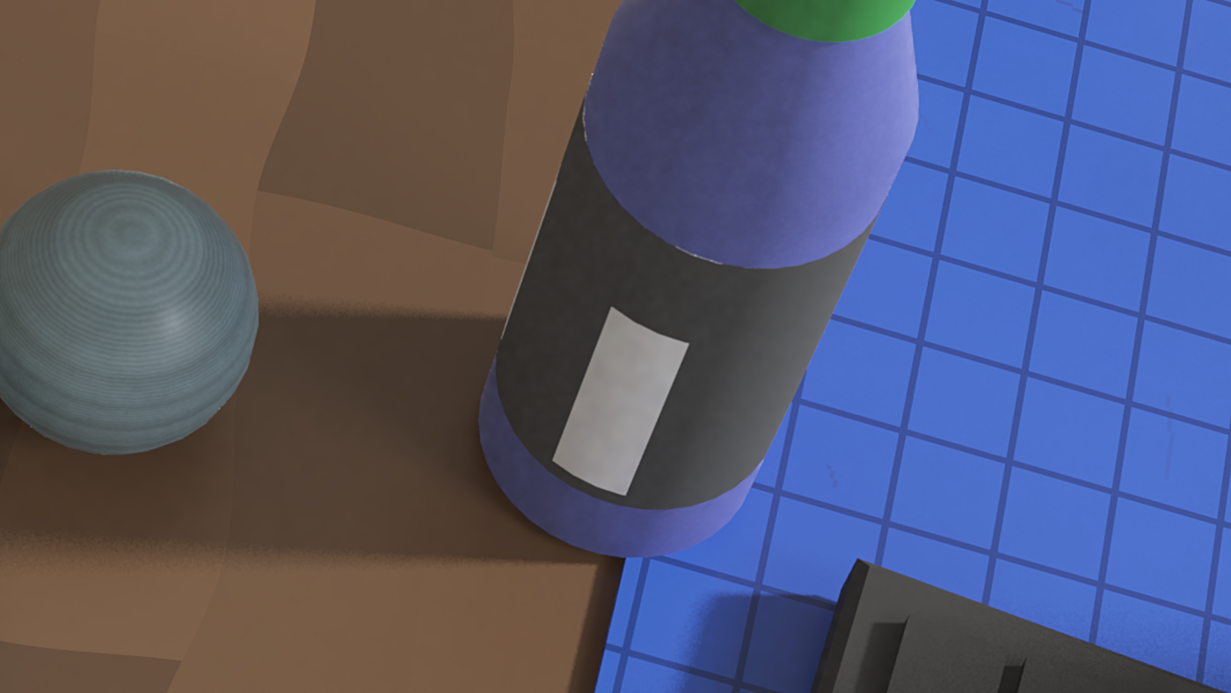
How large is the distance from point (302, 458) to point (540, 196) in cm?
6.6

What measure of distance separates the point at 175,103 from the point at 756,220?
0.469ft

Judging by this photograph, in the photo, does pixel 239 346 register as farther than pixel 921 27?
No

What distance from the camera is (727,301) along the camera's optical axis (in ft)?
1.876

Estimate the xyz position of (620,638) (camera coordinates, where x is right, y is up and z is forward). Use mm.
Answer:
(1, -45, 624)

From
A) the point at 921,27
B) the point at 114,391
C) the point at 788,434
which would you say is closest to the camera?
the point at 114,391

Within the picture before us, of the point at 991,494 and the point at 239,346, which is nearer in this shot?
the point at 239,346

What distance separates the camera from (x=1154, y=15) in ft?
2.345

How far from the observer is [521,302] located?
2.001 ft

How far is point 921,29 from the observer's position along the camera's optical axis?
0.702 metres

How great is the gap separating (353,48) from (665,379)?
0.115 metres

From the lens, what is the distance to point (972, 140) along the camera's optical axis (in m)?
0.691

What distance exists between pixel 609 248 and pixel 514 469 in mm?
64

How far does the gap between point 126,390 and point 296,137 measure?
8.2 centimetres

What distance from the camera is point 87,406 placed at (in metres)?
0.598

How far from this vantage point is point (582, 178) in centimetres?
57.4

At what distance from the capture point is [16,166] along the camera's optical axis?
0.651 metres

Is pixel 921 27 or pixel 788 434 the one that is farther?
pixel 921 27

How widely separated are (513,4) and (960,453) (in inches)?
4.31

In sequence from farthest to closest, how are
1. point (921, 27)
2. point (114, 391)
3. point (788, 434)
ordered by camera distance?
point (921, 27), point (788, 434), point (114, 391)

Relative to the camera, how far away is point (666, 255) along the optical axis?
0.567m

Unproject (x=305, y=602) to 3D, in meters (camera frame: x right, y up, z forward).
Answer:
(-0.047, -0.039, 0.619)

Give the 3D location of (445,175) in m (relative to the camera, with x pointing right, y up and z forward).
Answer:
(-0.028, 0.028, 0.667)
